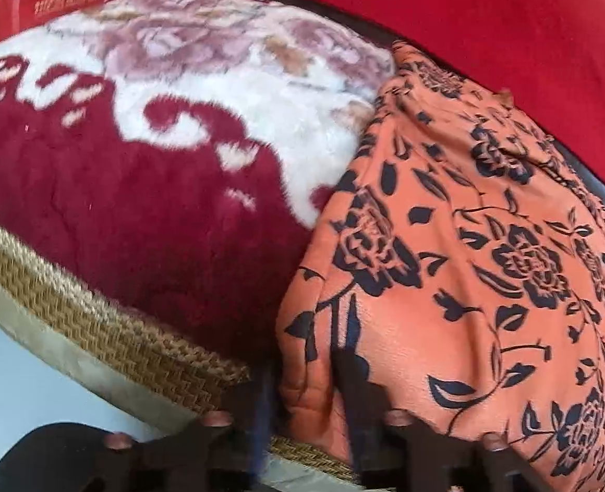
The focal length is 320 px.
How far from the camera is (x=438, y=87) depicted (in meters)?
0.30

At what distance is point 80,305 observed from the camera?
0.12m

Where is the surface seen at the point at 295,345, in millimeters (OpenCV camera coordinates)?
(-2, 34, 106)

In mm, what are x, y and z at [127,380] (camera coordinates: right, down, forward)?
(-98, 72, 147)

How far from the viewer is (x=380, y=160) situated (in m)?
0.19

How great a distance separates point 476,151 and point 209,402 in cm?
26.5

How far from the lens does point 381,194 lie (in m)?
0.18

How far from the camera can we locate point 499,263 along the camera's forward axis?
0.18m

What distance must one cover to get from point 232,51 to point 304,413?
23.2 cm

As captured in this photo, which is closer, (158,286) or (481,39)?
(158,286)

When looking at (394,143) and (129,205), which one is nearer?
(129,205)

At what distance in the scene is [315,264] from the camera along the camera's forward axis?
130 mm

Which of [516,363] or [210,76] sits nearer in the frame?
[516,363]

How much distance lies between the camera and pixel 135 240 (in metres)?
0.12

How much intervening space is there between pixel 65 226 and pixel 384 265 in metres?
0.15

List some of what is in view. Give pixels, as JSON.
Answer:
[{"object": "red cushion", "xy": [461, 1]}]

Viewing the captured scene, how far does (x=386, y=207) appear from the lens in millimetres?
174

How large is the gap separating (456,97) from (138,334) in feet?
1.20
